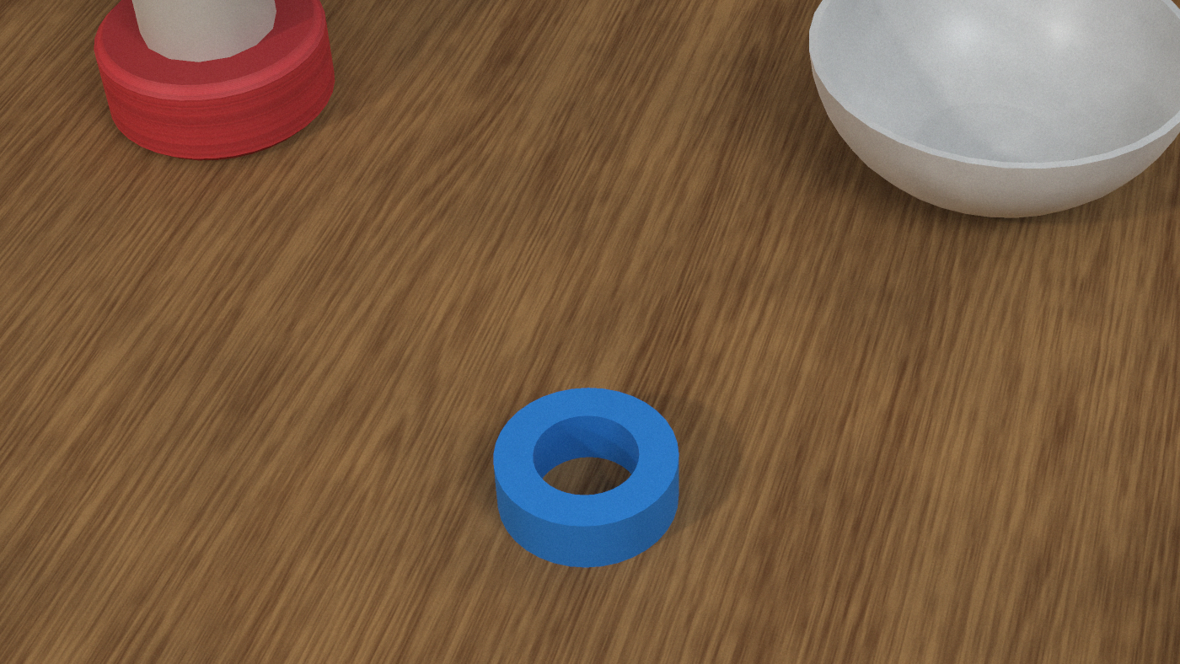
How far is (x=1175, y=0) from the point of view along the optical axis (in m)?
1.90

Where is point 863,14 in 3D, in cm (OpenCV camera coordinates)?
(10.2, -11.9, 68.3)

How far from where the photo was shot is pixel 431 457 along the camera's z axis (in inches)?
22.71

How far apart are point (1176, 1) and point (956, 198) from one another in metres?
1.40

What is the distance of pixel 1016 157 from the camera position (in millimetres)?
668

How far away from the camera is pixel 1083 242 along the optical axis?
0.64 metres

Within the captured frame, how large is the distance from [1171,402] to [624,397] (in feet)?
0.58

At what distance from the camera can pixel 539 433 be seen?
0.56 metres

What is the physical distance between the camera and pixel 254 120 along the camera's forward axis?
2.217 ft

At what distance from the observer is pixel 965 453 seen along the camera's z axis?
0.57m

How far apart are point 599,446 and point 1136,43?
26.3 cm

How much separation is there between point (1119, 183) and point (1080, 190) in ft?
0.06

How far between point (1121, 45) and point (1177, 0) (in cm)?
131.1

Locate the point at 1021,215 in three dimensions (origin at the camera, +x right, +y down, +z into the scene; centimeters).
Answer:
(14.7, -4.0, 62.3)

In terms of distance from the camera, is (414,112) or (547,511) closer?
(547,511)

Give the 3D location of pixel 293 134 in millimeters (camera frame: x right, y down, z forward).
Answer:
(-112, -75, 691)

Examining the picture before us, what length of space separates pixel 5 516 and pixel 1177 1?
5.244ft

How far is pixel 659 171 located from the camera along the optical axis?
675 mm

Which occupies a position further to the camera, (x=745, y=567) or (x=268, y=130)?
(x=268, y=130)

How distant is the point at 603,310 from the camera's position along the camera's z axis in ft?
2.04
